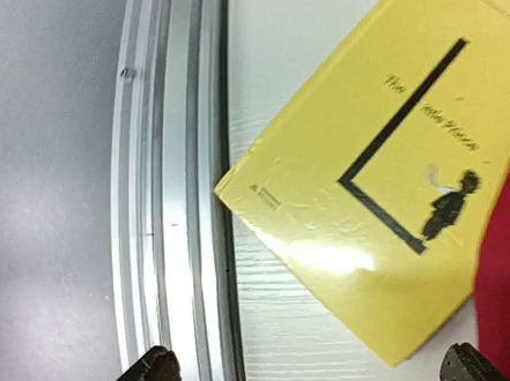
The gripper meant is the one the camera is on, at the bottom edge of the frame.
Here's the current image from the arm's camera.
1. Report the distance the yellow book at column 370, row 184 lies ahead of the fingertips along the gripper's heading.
12.4 cm
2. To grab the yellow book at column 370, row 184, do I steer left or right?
Right
